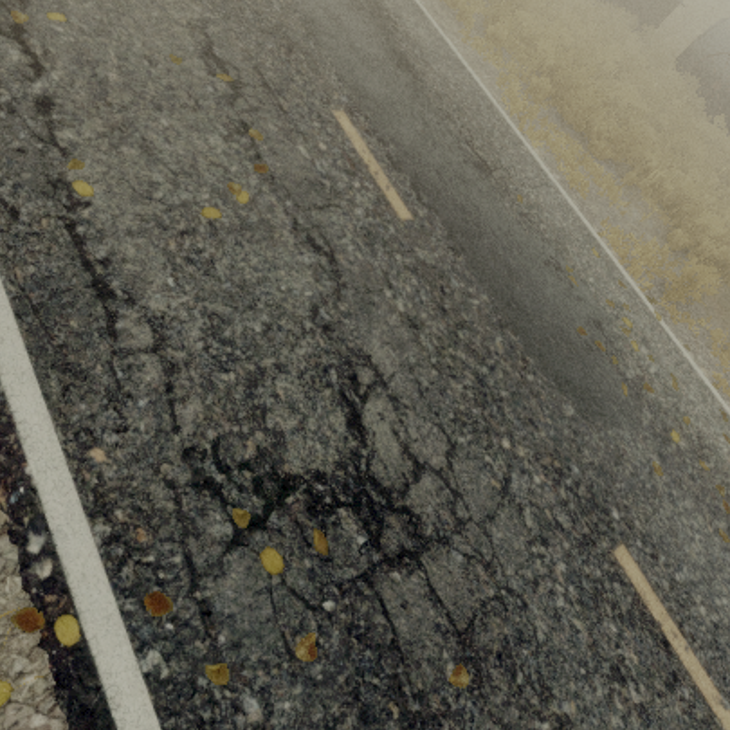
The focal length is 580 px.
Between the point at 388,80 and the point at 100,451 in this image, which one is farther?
the point at 388,80

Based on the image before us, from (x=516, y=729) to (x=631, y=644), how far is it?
131 cm

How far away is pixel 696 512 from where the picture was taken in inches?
226

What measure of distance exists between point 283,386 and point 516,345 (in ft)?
8.37

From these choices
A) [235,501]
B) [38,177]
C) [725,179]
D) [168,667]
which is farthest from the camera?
[725,179]

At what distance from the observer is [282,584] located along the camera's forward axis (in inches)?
137

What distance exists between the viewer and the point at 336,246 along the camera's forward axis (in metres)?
4.99

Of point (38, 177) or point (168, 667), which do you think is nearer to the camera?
point (168, 667)

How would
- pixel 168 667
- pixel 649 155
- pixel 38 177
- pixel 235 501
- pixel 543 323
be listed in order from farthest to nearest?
pixel 649 155, pixel 543 323, pixel 38 177, pixel 235 501, pixel 168 667

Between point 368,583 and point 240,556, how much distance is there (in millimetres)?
829

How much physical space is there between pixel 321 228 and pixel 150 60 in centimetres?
219

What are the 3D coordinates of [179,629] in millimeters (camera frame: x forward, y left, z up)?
(3146, 960, -1351)

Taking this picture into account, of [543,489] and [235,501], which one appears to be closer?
[235,501]

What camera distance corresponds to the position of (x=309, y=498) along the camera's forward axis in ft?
12.5

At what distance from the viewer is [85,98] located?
174 inches

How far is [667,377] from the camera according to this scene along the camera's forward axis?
6.88 m

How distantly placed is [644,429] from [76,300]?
536 cm

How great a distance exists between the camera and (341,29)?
6.99m

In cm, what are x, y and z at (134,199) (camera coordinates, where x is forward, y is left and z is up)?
(421, 172, 125)

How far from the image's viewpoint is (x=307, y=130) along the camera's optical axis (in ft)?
18.3

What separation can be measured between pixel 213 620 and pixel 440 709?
1.45m

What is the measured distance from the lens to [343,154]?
18.7 feet

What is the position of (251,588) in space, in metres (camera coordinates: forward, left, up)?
(3.39, 0.64, -1.24)
